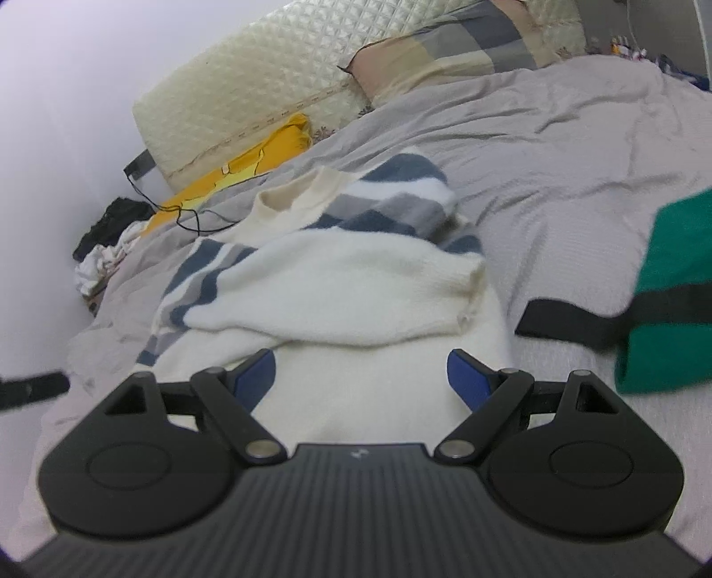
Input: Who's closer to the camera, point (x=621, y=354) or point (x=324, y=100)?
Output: It's point (x=621, y=354).
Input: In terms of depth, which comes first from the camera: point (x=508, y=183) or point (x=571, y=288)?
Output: Point (x=571, y=288) is nearer the lens.
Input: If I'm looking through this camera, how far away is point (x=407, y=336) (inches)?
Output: Estimated at 9.6 inches.
